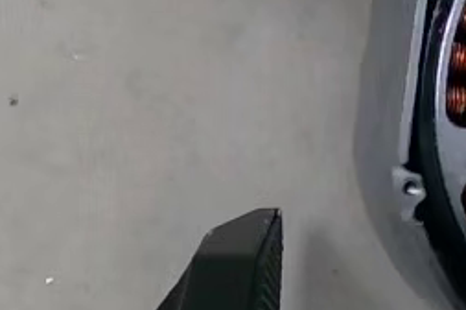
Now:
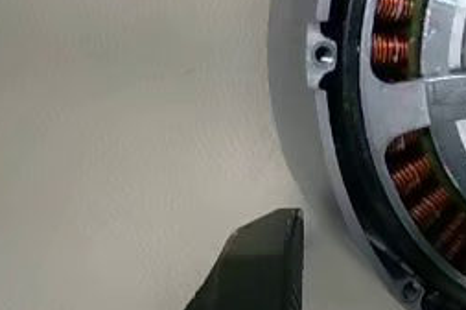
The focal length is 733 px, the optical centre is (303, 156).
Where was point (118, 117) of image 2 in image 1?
out of view
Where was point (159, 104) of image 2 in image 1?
out of view
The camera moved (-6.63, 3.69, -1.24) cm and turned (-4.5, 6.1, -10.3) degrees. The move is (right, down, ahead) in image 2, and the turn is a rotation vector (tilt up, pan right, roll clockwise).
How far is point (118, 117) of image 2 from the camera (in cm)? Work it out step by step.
Same point in image 1: out of view, so can't triangulate
Depth ≈ 11.3 cm
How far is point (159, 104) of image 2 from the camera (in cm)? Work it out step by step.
Same point in image 1: out of view, so can't triangulate
Depth ≈ 11.4 cm
